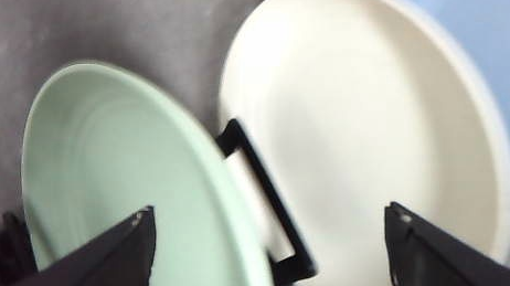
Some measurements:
[request] Project the fingertip-to-green plate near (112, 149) vector onto the approach axis: how long is it, in millimeters?
[reply] Ignoring sideways offset, the green plate is ahead of the fingertips along the gripper's pointing direction by 137mm.
[request] left or right of the gripper, the green plate?
[reply] With respect to the fingers, the green plate is located on the left.
